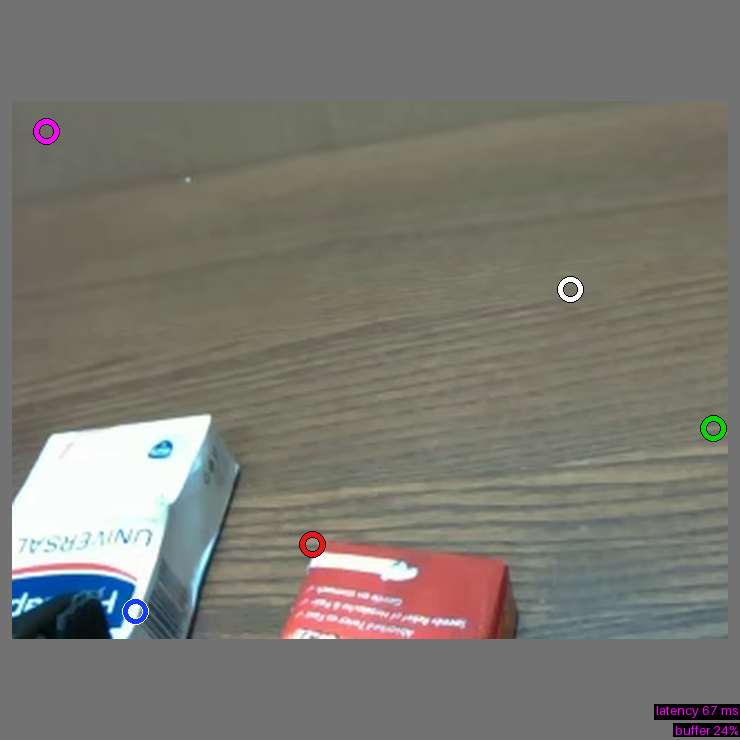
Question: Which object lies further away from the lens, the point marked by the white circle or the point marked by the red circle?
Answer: The point marked by the white circle.

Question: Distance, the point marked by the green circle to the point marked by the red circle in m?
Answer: 0.176 meters.

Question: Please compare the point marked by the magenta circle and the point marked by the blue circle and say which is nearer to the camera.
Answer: The point marked by the blue circle.

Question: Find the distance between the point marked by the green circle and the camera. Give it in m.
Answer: 0.295 meters.

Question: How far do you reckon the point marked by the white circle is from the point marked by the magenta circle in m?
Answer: 0.476 meters.

